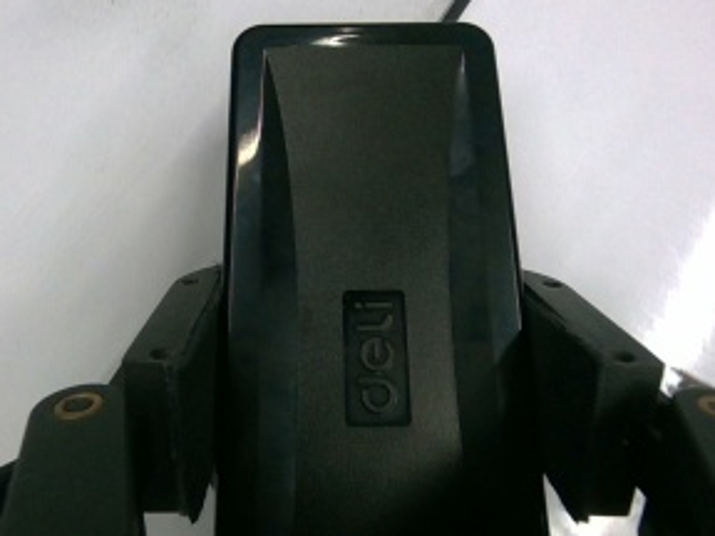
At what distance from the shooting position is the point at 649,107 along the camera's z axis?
0.431 ft

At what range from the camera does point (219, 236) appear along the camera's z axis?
0.13 metres

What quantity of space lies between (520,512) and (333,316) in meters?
0.04

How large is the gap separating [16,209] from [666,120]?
16.0 centimetres

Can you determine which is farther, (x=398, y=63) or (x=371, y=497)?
(x=398, y=63)

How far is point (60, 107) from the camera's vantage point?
13.9 cm

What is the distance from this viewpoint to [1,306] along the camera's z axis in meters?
0.12

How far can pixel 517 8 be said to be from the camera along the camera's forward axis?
0.14 m

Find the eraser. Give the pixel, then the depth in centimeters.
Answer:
(368, 224), 8.0 centimeters

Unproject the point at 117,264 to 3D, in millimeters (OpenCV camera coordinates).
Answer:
(-58, -1, 127)

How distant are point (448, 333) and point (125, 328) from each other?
0.08 m

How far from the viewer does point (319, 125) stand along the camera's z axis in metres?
0.09

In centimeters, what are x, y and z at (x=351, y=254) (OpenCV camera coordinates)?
(-0.1, -0.2, 7.9)

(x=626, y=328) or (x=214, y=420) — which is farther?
(x=626, y=328)

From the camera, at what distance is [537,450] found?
0.07 meters

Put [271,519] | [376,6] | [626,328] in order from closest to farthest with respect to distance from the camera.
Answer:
[271,519]
[626,328]
[376,6]

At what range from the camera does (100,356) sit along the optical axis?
122 mm
